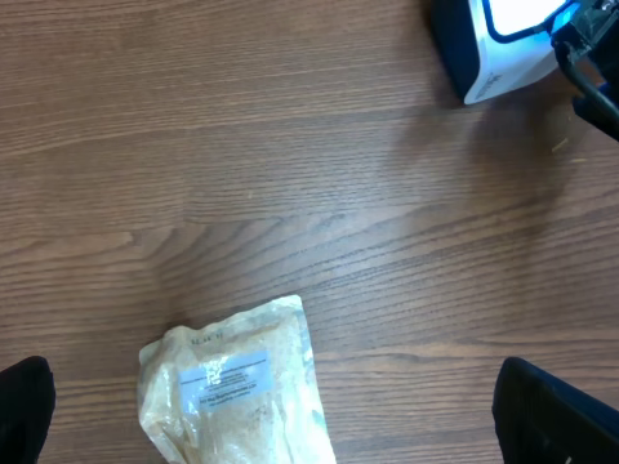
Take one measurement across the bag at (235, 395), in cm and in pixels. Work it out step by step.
Physical size ≈ 14.1 cm
Edges: (140, 415), (315, 379)
Apparent size = √((315 - 140)² + (415 - 379)²) = 179 px
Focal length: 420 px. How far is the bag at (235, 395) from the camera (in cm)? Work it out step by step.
Depth = focal length × physical size / apparent size = 420 × 14.1 / 179 = 33.1 cm
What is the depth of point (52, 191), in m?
0.370
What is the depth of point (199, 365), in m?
0.333
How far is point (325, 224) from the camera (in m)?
0.368
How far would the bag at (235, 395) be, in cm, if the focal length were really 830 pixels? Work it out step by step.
Depth = focal length × physical size / apparent size = 830 × 14.1 / 179 = 65.4 cm
